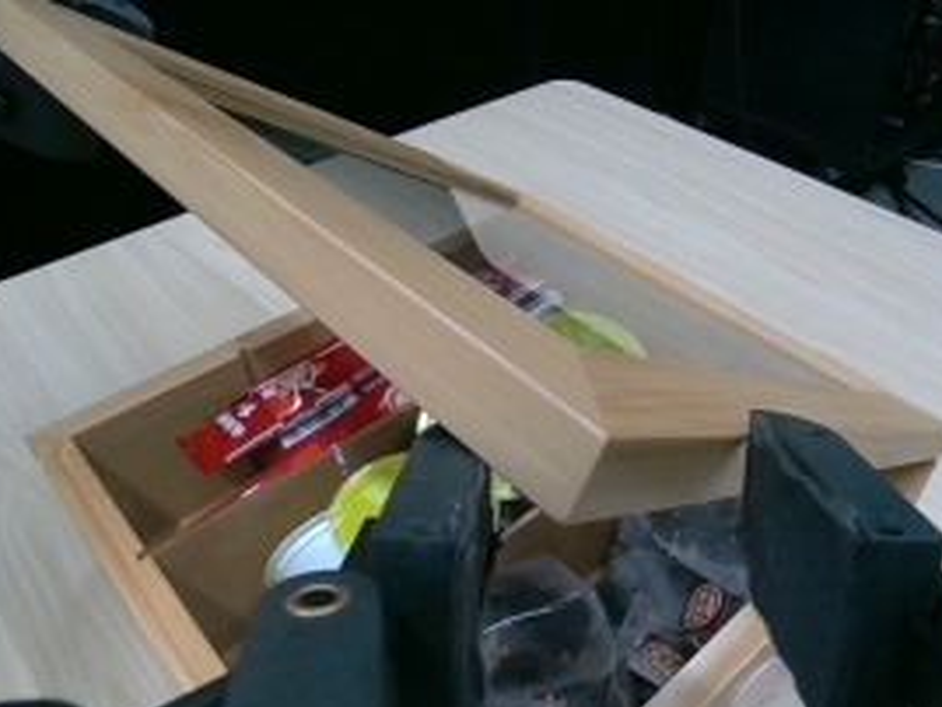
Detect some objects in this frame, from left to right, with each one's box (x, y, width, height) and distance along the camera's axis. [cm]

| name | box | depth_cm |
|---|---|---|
| red snack packet | [179, 340, 213, 132] | 28.7 |
| clear plastic packet | [480, 556, 136, 148] | 23.1 |
| clear plastic packet | [595, 546, 151, 98] | 24.9 |
| clear plastic packet | [616, 497, 133, 101] | 24.8 |
| clear plastic packet | [616, 592, 84, 115] | 24.6 |

